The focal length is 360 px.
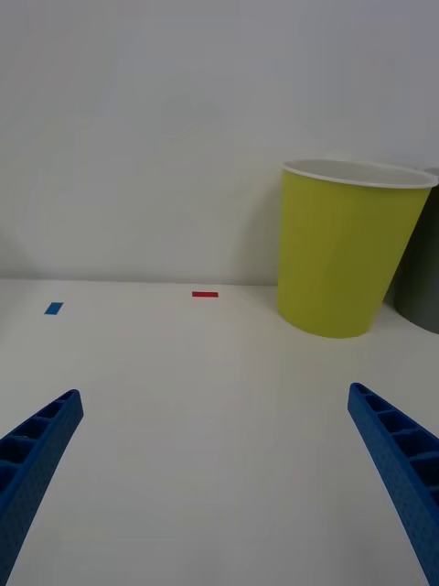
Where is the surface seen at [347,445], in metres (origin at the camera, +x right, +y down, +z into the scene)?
(0.128, 0.149, 0.355)

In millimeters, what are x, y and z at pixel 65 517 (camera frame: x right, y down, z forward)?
(-116, 169, 271)

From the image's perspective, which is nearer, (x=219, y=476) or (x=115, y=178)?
(x=219, y=476)

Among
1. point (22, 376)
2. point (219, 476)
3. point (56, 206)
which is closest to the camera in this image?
point (219, 476)

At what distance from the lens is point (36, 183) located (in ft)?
1.886

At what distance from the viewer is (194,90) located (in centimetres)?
53.2

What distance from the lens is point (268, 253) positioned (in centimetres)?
65.4

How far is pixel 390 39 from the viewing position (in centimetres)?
53.0

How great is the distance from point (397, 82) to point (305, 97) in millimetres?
147

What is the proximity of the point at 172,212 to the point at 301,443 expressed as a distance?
0.414 meters

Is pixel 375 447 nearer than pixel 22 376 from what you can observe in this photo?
Yes

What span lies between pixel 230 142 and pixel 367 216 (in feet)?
0.836

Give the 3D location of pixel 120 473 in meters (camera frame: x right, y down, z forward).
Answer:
(-0.084, 0.154, 0.307)

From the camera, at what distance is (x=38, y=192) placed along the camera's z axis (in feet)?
1.908

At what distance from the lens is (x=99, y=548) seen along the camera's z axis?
0.254 meters

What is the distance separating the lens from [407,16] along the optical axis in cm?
51.9

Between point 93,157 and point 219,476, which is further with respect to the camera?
point 93,157

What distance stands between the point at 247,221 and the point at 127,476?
1.458 ft

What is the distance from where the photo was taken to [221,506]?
290mm

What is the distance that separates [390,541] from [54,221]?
24.10 inches

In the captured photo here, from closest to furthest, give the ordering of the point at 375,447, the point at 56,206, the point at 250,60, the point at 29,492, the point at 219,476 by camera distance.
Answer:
the point at 29,492 < the point at 375,447 < the point at 219,476 < the point at 250,60 < the point at 56,206

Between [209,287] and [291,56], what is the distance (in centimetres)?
38.4

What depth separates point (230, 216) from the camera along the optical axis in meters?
0.618
